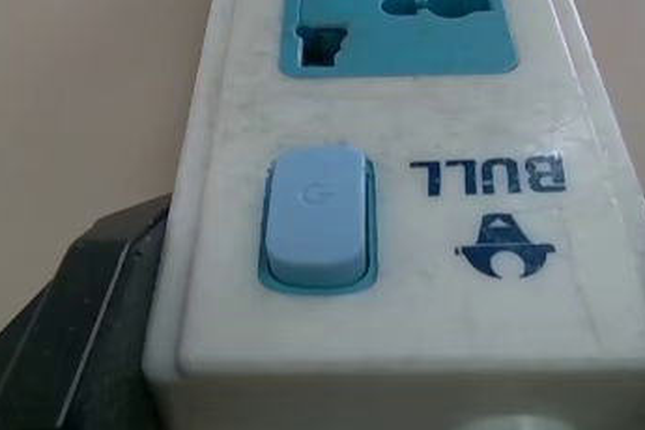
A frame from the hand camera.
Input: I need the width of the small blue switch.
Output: 0.5 inches or so.
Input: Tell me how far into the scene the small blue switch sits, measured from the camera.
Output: 3.2 inches or so.
